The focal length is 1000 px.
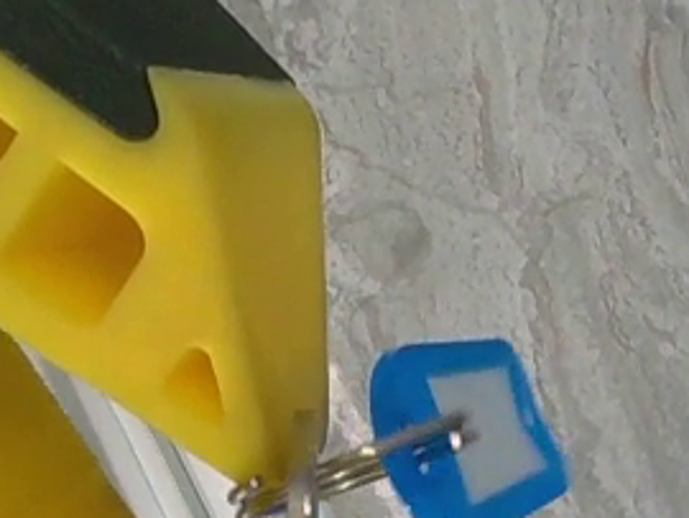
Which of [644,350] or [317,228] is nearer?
[317,228]

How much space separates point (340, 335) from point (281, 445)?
0.942 feet

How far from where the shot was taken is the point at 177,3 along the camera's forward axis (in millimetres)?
95

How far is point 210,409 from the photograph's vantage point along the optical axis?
3.36 inches

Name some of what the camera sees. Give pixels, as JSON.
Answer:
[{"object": "ring", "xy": [340, 475]}, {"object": "blue key", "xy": [470, 445]}]

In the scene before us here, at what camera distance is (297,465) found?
0.085m

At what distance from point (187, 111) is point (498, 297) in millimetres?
292

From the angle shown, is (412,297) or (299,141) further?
(412,297)

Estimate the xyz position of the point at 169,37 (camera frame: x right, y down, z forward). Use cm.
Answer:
(-1.5, -1.9, 8.3)

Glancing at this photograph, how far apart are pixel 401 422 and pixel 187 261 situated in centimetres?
3.7

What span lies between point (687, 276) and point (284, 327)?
27.8 centimetres

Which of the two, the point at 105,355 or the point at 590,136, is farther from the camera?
the point at 590,136

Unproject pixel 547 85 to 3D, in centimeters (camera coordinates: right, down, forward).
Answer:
(7.1, -6.2, 35.4)

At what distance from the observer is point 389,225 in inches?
14.57

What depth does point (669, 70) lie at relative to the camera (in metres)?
0.343

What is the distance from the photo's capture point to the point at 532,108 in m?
0.356

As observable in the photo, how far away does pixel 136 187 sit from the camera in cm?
7.6

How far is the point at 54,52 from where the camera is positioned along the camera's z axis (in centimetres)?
7.3
